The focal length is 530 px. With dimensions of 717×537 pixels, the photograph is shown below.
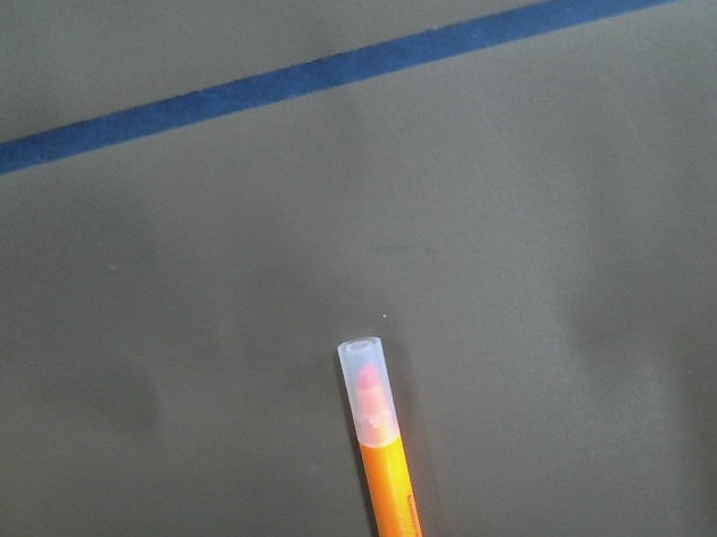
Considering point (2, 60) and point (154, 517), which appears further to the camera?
point (154, 517)

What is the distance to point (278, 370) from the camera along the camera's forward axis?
0.20 meters

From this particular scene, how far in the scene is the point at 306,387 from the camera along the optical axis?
19.6 centimetres

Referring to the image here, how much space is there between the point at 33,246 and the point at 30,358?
41 mm

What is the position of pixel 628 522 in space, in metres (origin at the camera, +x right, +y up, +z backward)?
(0.106, -0.100, -0.206)

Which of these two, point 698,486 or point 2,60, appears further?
point 698,486

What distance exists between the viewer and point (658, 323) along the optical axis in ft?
0.64

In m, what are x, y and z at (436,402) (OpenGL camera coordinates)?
(0.029, -0.050, -0.197)

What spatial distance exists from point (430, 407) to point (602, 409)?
0.213ft

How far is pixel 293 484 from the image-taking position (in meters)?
0.20

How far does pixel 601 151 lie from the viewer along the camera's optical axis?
7.28 inches

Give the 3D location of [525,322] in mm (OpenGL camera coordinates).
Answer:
(61, -20, -193)

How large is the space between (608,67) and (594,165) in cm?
3.3

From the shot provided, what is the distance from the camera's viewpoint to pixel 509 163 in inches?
7.28

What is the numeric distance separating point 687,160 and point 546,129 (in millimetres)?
52

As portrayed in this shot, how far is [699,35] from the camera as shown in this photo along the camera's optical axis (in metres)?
0.18

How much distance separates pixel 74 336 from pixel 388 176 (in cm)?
12.7

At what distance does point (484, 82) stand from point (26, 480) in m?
0.22

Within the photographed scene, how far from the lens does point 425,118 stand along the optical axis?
0.18 m

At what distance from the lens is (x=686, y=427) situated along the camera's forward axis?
20.0 centimetres
